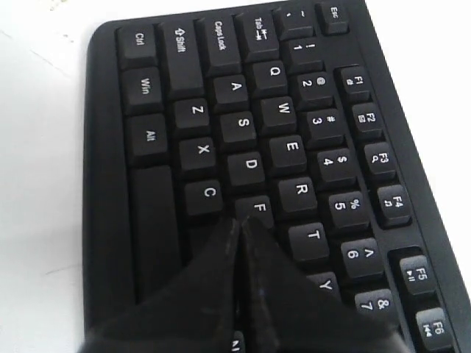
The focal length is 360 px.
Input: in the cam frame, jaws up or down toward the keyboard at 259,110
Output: Up.
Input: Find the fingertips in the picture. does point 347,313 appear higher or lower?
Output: Lower.
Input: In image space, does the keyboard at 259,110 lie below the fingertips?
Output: No.
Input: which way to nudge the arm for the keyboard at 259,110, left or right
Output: Right.
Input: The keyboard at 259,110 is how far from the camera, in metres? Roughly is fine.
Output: ~0.16 metres.
